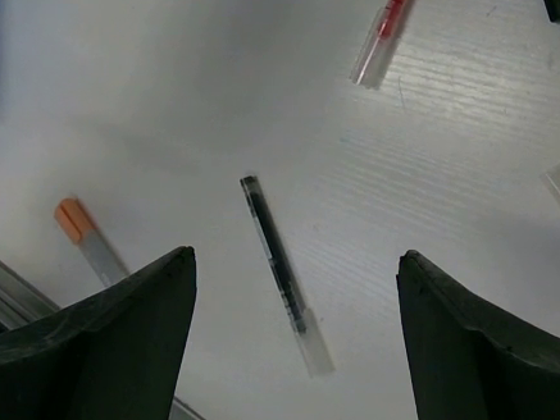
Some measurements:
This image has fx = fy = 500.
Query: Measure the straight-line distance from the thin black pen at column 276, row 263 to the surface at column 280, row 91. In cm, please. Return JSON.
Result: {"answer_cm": 11.3}
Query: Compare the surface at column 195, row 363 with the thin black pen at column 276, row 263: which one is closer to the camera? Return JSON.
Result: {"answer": "thin black pen at column 276, row 263"}
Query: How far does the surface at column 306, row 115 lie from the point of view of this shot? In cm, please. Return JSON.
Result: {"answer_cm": 31.4}
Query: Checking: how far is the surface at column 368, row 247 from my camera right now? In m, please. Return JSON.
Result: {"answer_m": 0.302}
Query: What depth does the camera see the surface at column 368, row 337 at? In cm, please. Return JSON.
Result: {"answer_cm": 31.2}
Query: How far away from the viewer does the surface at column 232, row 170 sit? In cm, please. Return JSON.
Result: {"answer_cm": 35.9}
